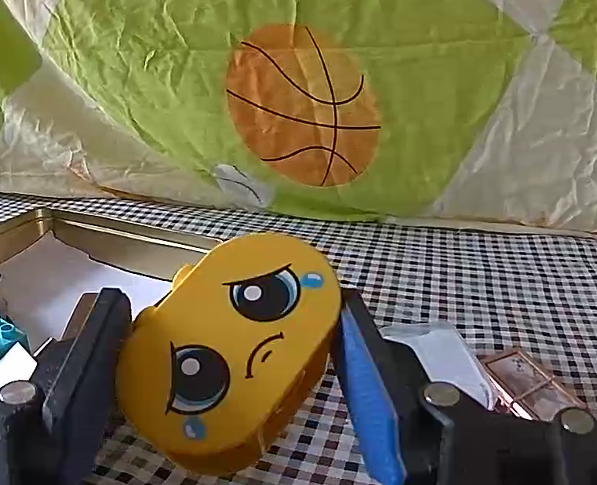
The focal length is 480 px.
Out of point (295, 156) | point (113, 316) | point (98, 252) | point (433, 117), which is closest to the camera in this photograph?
point (113, 316)

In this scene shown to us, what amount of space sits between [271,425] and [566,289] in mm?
369

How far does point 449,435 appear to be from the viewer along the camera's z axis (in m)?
0.073

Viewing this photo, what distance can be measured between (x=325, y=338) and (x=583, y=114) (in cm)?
44.6

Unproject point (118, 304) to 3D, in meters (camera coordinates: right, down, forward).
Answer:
(-0.042, 0.015, 0.108)

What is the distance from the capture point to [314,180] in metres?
0.484

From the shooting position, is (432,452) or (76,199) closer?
(432,452)

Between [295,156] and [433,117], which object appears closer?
[433,117]

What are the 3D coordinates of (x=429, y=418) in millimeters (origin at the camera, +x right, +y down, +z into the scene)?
(24, 31, 79)

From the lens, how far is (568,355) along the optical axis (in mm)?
297

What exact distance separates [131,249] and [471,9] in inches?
14.92

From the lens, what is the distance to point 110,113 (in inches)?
19.75

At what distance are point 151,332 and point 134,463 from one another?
0.139 metres

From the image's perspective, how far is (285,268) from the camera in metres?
0.120

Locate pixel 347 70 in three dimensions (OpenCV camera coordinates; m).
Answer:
(0.050, -0.161, 0.437)

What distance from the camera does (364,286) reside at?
0.399m

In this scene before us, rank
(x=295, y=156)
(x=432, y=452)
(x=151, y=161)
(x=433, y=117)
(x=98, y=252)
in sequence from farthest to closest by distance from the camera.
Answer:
(x=151, y=161) → (x=295, y=156) → (x=433, y=117) → (x=98, y=252) → (x=432, y=452)

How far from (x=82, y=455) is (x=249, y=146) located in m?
0.425

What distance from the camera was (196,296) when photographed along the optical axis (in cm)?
11.4

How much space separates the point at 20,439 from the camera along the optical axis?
0.065m

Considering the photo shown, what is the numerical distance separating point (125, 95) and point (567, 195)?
0.490 meters

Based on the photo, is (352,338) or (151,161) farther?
(151,161)

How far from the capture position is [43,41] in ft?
1.548
